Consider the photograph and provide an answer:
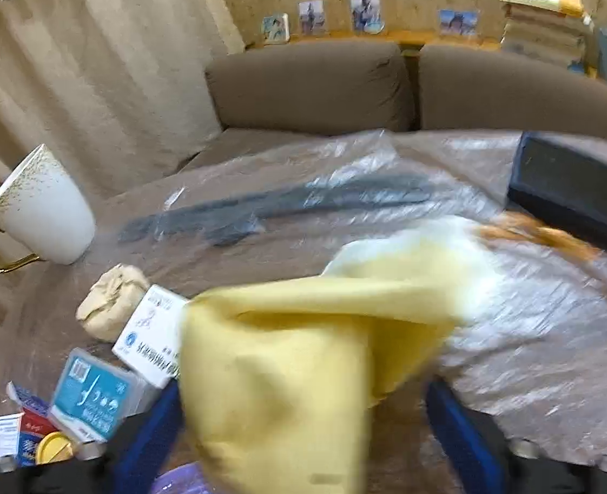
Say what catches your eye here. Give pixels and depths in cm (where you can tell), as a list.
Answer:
- crumpled yellow cloth (282, 397): 7.9 cm
- table (595, 365)
- dark box (606, 208)
- white mug (44, 208): 24.3 cm

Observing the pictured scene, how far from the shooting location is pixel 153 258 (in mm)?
244

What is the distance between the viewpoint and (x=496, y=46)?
755mm

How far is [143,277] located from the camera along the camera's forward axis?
0.712 ft

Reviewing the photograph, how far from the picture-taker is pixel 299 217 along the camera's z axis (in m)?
0.217

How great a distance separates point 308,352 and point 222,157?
139.8 centimetres

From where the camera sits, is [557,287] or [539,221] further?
[539,221]

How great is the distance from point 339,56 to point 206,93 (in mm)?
783

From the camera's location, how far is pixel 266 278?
0.629 feet

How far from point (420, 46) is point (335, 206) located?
3.138 feet

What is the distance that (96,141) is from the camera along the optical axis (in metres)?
1.130

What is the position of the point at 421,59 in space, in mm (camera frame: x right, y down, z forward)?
(323, -543, 799)

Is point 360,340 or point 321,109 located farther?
point 321,109

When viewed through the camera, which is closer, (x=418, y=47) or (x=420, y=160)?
(x=420, y=160)

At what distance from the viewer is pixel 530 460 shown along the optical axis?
0.177 feet

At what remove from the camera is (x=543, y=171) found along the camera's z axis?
16.3 centimetres

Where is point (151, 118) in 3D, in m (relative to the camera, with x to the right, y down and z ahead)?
(-0.653, -0.581, 1.276)

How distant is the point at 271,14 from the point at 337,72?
0.633 metres
